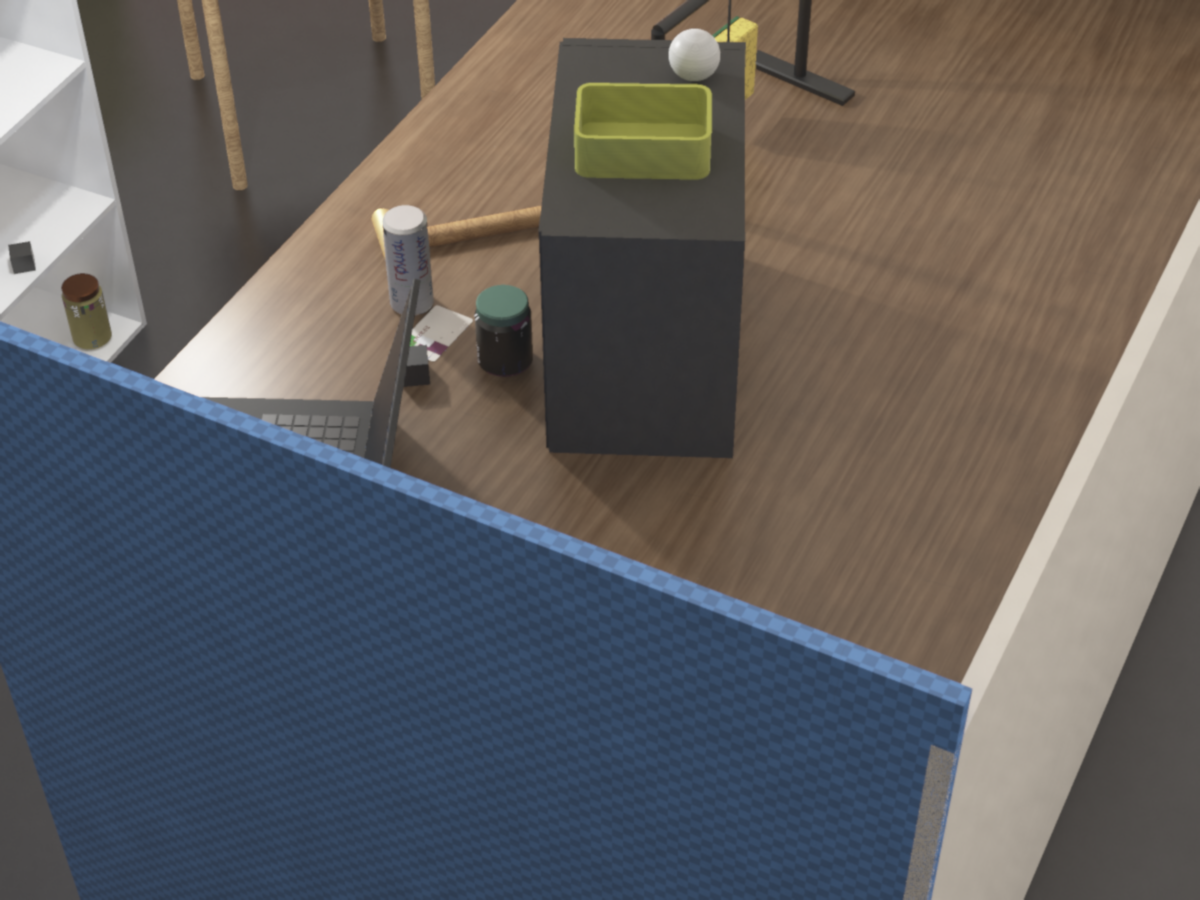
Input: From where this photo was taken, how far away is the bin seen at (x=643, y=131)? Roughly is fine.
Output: Approximately 2.2 m
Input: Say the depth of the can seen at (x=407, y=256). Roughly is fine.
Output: Approximately 2.4 m
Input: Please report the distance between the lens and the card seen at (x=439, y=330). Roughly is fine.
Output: Approximately 2.5 m
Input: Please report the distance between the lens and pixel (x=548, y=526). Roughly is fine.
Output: Approximately 2.3 m
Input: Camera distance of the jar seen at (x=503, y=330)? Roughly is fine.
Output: Approximately 2.4 m
